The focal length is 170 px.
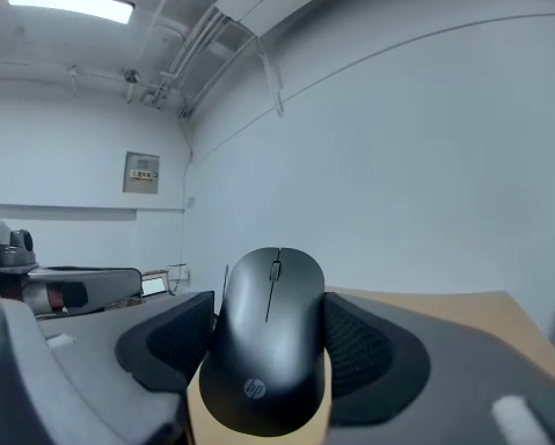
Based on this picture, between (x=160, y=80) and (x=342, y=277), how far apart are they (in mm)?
2639

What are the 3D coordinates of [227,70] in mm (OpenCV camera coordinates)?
(-543, -1682, 1501)

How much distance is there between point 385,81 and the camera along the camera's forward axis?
70.7 centimetres

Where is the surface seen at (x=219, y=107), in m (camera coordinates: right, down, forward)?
(-0.657, -1.311, 1.704)

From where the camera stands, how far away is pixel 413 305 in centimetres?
60.1

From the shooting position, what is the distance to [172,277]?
208.2cm

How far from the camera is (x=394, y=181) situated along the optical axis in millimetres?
755

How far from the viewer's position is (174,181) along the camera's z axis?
6.810 feet

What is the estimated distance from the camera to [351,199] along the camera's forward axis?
90.1 centimetres

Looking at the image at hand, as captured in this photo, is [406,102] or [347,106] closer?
[406,102]

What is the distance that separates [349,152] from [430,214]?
0.519 metres

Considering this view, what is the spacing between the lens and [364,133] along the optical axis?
0.826 m

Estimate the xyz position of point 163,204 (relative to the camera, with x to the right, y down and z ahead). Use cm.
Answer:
(-144.8, -21.3, 199.2)

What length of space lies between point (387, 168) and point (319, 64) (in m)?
0.890

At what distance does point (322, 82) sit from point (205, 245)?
1896mm

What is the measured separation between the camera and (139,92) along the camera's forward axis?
1.460m

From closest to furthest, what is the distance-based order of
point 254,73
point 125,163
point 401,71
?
1. point 401,71
2. point 254,73
3. point 125,163

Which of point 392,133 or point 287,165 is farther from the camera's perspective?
point 287,165

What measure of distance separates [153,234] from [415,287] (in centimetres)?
251.6

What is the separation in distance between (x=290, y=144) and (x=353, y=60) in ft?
2.290

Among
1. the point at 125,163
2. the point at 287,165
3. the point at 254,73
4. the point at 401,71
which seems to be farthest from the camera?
the point at 125,163

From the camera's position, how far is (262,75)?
1.283 m
